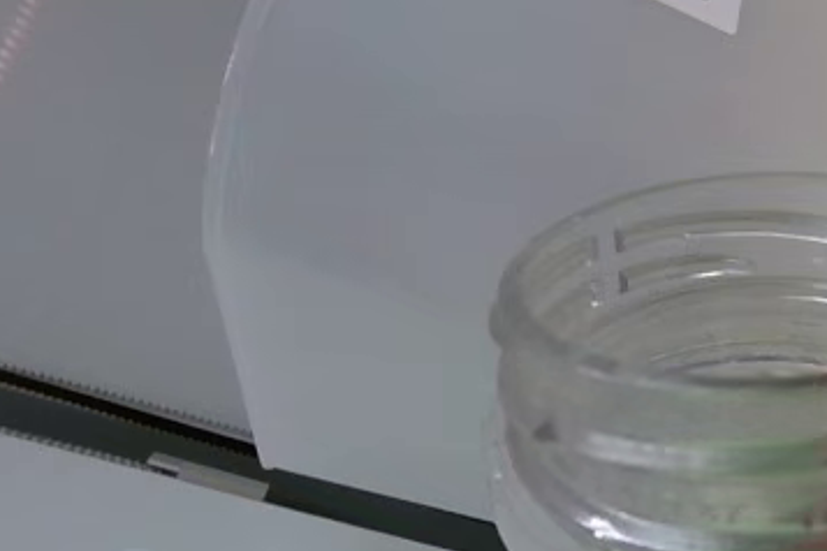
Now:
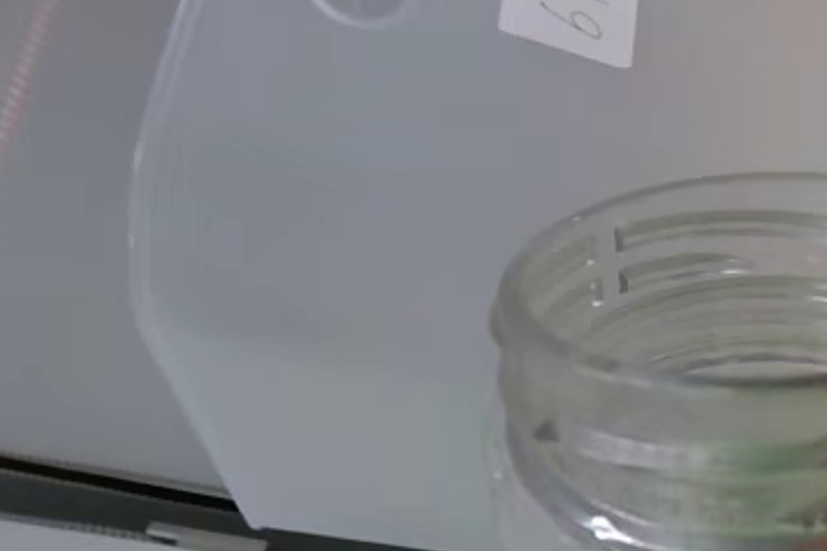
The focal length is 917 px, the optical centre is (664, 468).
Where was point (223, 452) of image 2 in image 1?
[255, 390]
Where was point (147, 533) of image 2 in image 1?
[148, 463]
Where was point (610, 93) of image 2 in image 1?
[712, 58]
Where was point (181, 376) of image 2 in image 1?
[238, 302]
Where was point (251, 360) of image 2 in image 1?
[316, 292]
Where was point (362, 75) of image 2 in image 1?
[463, 8]
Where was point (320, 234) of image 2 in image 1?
[405, 169]
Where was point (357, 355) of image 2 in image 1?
[427, 299]
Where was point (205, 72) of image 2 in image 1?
out of view
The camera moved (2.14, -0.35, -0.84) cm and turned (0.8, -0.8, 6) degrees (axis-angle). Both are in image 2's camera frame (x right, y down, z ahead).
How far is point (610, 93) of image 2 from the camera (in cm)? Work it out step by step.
In image 1: (712, 58)
Lens distortion: small
Without the rotation = (712, 58) rotated by (-0.8, 0.8, -6) degrees = (682, 70)
Shift in x = 682 - 610 = 72 px
Pixels from centre = 682 - 664 = 18 px
Depth = (focal length * move right - pixels from centre * move ahead) / shift = (917 * 2.14 - 18 * (-0.84)) / 72 = (1962.38 - (-15.12)) / 72 = 1977.5 / 72 = 27.5 cm
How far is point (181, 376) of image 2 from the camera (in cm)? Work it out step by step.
In image 1: (238, 302)
Lens distortion: small
Without the rotation = (238, 302) rotated by (-0.8, 0.8, -6) degrees = (240, 361)
Shift in x = 240 - 181 = 59 px
Pixels from centre = 240 - 664 = -424 px
Depth = (focal length * move right - pixels from centre * move ahead) / shift = (917 * 2.14 - (-424) * (-0.84)) / 59 = (1962.38 - 356.16) / 59 = 1606.22 / 59 = 27.2 cm
